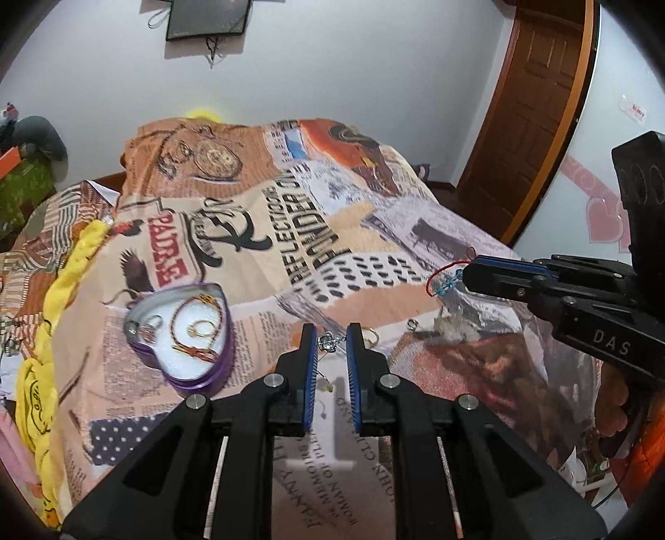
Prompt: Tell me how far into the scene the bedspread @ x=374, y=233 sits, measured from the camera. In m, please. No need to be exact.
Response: Roughly 0.30m.

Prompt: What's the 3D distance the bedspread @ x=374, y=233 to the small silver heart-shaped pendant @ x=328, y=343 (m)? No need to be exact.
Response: Roughly 0.16m.

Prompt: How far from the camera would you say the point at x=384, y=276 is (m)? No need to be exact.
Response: Roughly 0.25m.

